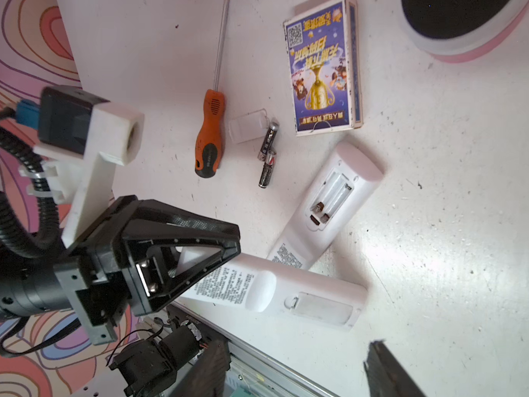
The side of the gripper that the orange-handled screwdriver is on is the left.
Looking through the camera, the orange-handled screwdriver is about 317 mm away.
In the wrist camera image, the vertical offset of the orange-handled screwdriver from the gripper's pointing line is 4 mm up.
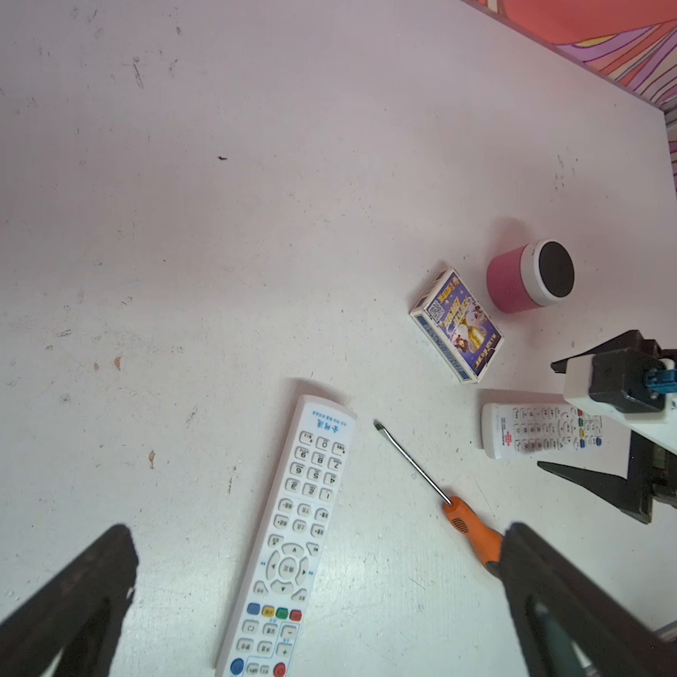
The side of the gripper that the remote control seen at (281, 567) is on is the left.
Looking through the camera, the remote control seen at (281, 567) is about 260 mm away.
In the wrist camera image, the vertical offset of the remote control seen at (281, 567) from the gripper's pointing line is 163 mm down.
